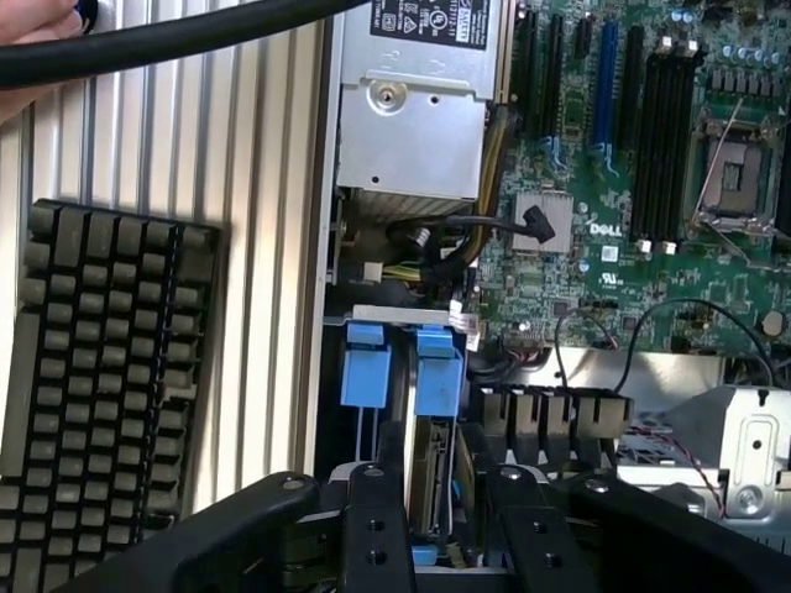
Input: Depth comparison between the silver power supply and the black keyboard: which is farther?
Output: Looks like the black keyboard.
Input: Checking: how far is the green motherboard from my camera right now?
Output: Its depth is about 373 millimeters.
